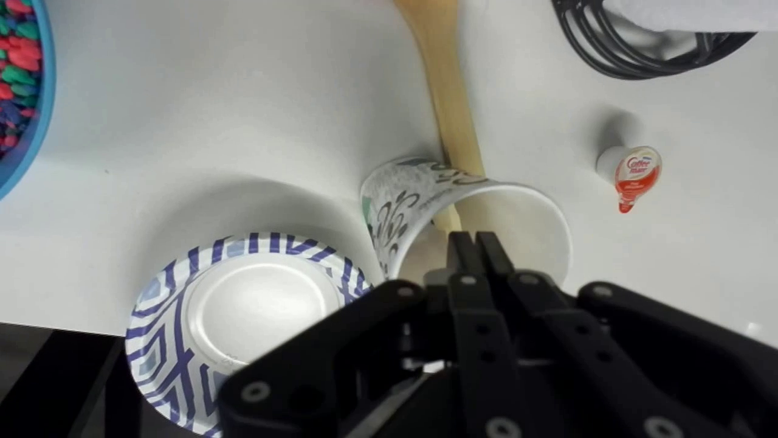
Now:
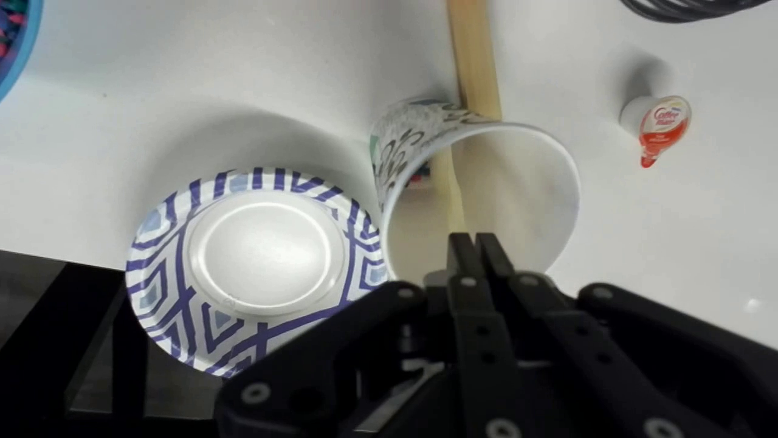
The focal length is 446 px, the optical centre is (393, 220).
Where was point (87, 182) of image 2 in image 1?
[88, 253]
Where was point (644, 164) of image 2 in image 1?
[622, 210]
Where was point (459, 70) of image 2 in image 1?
[440, 130]
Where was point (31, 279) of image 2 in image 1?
[24, 341]
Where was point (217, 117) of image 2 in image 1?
[214, 186]
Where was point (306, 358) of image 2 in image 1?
on the gripper
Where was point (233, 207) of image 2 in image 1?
[229, 270]
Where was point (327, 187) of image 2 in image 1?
[320, 248]
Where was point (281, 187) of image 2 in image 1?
[276, 250]
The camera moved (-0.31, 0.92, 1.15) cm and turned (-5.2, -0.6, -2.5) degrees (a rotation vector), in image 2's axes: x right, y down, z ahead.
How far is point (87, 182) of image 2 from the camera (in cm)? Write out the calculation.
In image 1: (88, 253)
Lens distortion: small
Without the rotation = (88, 253) rotated by (5.2, 0.6, 2.5) degrees = (95, 199)
Shift in y = 199 - 182 = 17 px
Pixels from centre = 199 - 220 = -21 px
Depth = (focal length * move down - pixels from centre * move ahead) / shift = (446 * 0.92 - (-21) * 1.15) / 17 = (410.32 - (-24.15)) / 17 = 434.47 / 17 = 25.6 cm
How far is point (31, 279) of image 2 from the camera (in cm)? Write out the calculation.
In image 1: (24, 341)
Lens distortion: small
Without the rotation = (24, 341) rotated by (5.2, 0.6, 2.5) degrees = (35, 282)
Shift in x = 35 - 31 = 4 px, too small to triangulate
Depth by eye: about 121.6 cm
